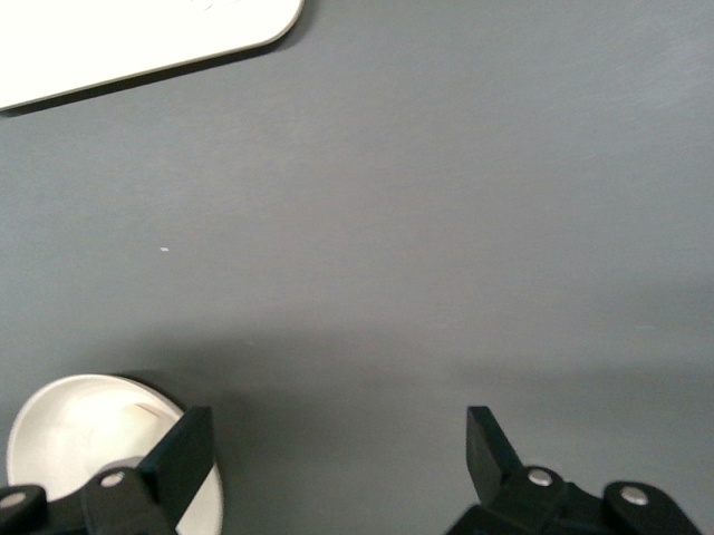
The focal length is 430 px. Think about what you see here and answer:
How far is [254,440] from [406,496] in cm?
12.7

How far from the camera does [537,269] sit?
289 mm

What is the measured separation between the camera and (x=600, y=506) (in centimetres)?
10.0

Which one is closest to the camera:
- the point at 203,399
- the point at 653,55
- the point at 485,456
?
the point at 485,456

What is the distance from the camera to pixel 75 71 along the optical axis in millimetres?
328

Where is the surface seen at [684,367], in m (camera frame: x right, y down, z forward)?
(0.212, 0.064, 0.279)

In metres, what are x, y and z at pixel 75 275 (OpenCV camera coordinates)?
(-0.240, 0.006, 0.361)

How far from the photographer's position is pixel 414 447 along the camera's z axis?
32.2cm

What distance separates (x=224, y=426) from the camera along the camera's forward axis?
1.155 ft

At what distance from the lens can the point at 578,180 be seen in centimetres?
27.7

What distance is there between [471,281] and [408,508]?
18.3cm

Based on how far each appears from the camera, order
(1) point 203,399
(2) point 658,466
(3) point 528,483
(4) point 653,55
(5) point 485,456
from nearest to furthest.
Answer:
(3) point 528,483, (5) point 485,456, (4) point 653,55, (2) point 658,466, (1) point 203,399

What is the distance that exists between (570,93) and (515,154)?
0.049 m

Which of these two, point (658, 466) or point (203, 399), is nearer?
point (658, 466)

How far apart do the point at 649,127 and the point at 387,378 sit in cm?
23.8

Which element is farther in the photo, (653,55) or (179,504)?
(653,55)

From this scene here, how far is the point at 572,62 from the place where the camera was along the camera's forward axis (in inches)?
10.60

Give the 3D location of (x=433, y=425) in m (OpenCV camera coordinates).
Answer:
(0.054, 0.115, 0.317)

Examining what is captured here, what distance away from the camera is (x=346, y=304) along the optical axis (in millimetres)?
318

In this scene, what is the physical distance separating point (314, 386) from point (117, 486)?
0.757 ft

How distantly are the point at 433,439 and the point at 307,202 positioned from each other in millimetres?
198

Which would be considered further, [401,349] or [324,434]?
[324,434]

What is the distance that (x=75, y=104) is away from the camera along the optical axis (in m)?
0.341
